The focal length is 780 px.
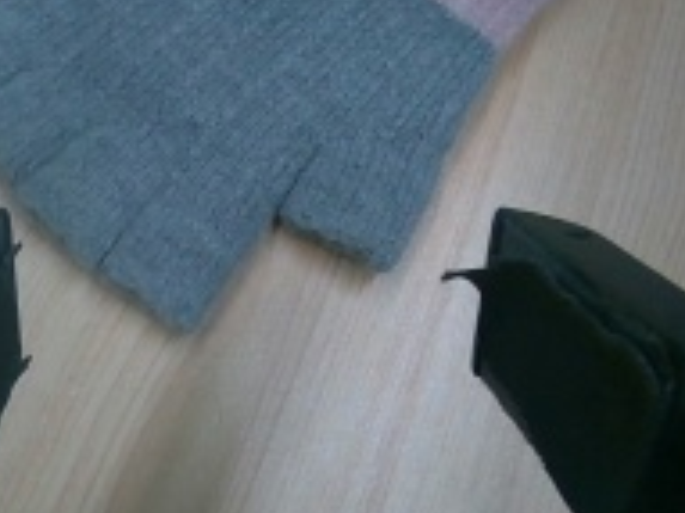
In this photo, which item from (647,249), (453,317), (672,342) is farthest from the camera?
(647,249)

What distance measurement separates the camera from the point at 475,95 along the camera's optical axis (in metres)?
0.21

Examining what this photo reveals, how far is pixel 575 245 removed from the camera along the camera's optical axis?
0.10 metres

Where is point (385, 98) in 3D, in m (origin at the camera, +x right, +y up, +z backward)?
(0.009, 0.038, -0.195)

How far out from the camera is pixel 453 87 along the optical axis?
204 millimetres

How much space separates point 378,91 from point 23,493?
12.3cm

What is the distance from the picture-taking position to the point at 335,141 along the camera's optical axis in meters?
0.19

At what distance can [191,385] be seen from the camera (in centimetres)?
16.3

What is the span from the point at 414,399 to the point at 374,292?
0.03m

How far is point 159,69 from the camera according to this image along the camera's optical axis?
0.18 metres

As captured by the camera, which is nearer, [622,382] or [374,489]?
[622,382]

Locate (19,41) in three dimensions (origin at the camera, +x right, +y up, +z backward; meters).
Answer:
(-0.075, 0.051, -0.173)

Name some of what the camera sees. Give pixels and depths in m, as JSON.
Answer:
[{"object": "glove", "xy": [227, 66], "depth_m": 0.185}]

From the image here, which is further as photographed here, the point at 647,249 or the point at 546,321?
the point at 647,249

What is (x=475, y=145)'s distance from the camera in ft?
0.67

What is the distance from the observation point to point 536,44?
8.62 inches

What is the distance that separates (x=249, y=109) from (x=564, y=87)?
0.09 meters

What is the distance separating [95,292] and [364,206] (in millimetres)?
65
